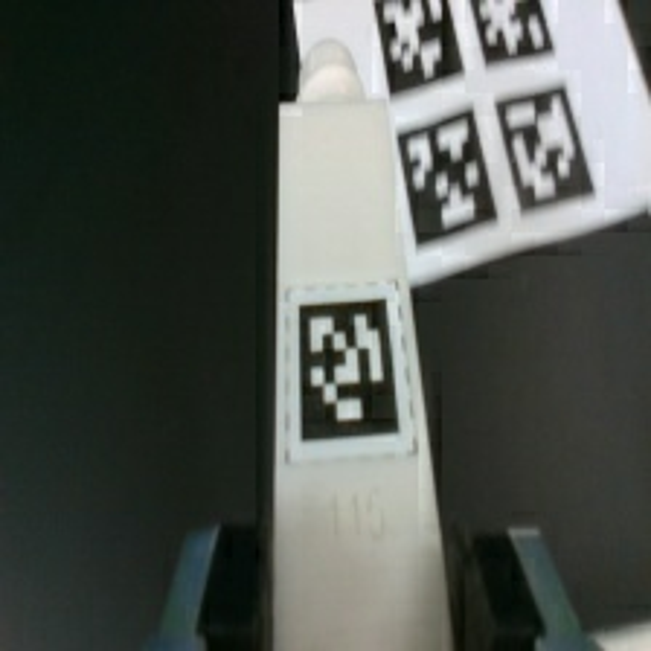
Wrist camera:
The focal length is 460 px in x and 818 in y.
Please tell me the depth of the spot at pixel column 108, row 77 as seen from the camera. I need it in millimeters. 291
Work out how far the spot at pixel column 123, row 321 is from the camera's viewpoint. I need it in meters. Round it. 0.25
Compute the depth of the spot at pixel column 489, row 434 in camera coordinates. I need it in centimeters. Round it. 24
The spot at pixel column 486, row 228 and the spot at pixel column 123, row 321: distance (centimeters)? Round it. 21
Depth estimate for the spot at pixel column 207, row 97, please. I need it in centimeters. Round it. 29
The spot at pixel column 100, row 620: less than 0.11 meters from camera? No.
